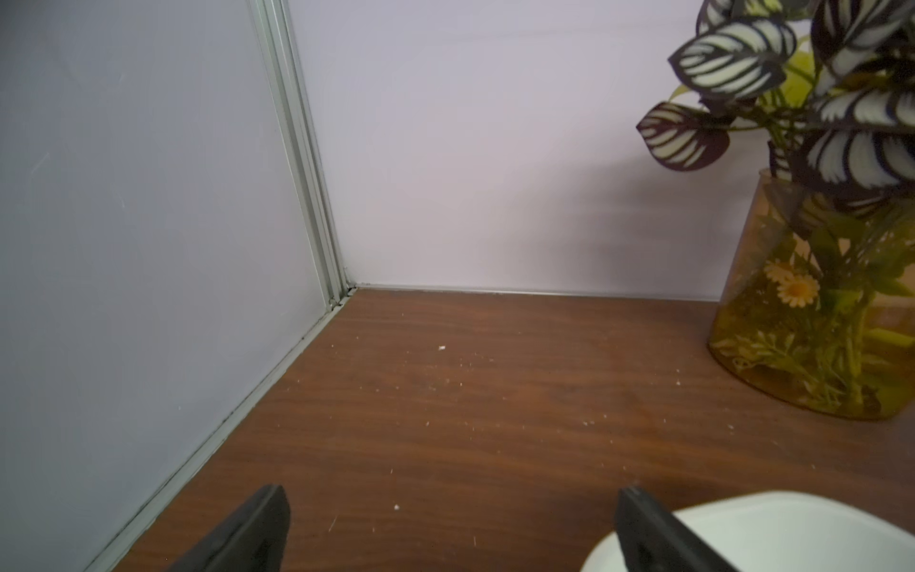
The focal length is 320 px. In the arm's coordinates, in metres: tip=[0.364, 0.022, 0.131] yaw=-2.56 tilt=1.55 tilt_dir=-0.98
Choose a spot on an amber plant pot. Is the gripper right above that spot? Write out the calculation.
Amber plant pot: at (812, 307)
Spot straight below the gripper: below the picture
Error right in the picture ~ 0.288 m
Error up in the picture ~ 0.172 m
Picture right, in the arm's axes = (cos(yaw), sin(yaw)) = (cos(-2.56), sin(-2.56)) = (-0.836, -0.549)
Picture up, in the arm's axes = (-sin(yaw), cos(yaw)) = (0.549, -0.836)
Move = error right * picture right + error up * picture up = 0.288 * (-0.836, -0.549) + 0.172 * (0.549, -0.836) = (-0.146, -0.302) m
Target = tip + move = (0.364, 0.022) + (-0.146, -0.302) = (0.218, -0.280) m
Length of the move = sqrt((-0.146)**2 + (-0.302)**2) = 0.335 m
Lined up (within 0.02 m)? 0.335 >= 0.02, so no
